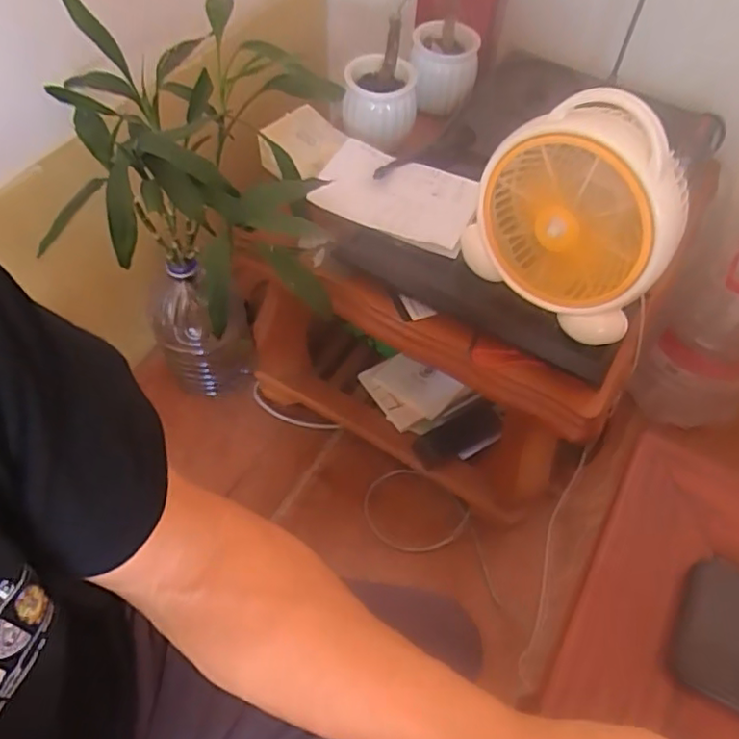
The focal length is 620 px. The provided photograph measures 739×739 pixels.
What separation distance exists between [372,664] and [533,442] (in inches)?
27.55

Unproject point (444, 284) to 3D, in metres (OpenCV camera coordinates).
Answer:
(0.095, -0.108, 0.787)

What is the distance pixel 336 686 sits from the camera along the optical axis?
313 mm

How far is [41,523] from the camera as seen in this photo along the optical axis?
25.4 cm

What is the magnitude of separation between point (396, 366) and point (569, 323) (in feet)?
1.441

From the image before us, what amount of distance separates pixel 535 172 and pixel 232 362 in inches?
26.32

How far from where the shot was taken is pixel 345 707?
0.311 m

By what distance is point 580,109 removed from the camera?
603 millimetres

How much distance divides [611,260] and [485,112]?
1.508ft

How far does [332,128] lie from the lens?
90.7 cm

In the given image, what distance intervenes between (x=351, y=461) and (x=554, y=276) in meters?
0.551

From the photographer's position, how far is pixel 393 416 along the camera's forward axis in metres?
1.110

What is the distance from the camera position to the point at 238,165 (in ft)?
2.867

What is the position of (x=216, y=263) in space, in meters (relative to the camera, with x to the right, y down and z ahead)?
(-0.163, -0.112, 0.653)

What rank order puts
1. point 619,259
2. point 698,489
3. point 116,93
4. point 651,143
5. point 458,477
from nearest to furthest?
point 698,489, point 651,143, point 619,259, point 116,93, point 458,477

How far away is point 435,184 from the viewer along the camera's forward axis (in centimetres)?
86.8

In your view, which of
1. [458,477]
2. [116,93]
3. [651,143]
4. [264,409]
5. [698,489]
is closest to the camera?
[698,489]

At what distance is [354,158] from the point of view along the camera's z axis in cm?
87.2

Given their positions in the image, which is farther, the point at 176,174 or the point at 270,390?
the point at 270,390

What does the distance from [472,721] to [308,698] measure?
0.279ft

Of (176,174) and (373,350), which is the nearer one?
(176,174)

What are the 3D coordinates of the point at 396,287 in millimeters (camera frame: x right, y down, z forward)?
(35, -104, 785)

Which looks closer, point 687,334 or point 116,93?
point 116,93
